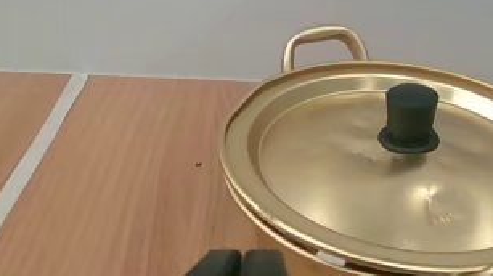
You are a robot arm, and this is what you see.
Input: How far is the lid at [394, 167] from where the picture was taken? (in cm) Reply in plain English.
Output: The distance between the lens and the lid at [394, 167] is 27.2 centimetres.
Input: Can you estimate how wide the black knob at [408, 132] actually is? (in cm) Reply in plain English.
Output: The breadth of the black knob at [408, 132] is about 2.1 centimetres.
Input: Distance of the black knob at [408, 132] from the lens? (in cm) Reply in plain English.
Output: The black knob at [408, 132] appears at a camera distance of 27.9 centimetres.
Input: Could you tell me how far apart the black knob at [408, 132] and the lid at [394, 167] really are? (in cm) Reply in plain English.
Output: A straight line from the black knob at [408, 132] to the lid at [394, 167] would be 1.8 centimetres long.
